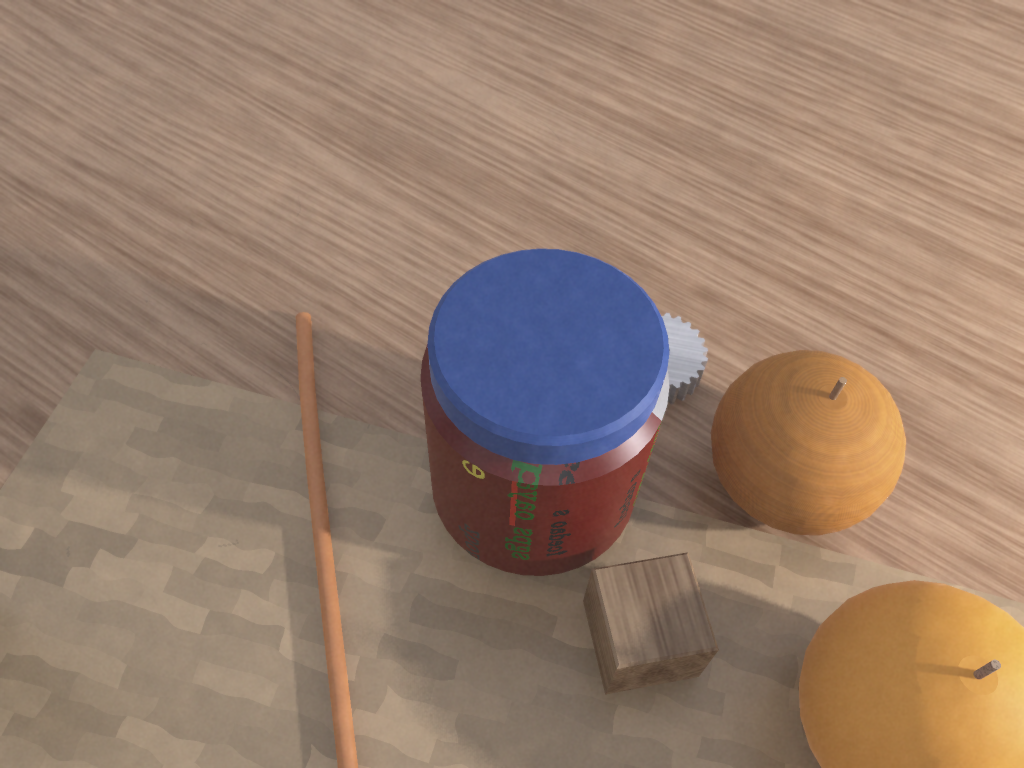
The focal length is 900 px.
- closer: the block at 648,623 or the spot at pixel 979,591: The block at 648,623
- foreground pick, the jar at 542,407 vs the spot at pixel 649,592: The jar at 542,407
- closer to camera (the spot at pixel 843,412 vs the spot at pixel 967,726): The spot at pixel 967,726
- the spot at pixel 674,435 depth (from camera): 14.2 in
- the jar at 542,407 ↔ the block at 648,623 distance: 3.3 in
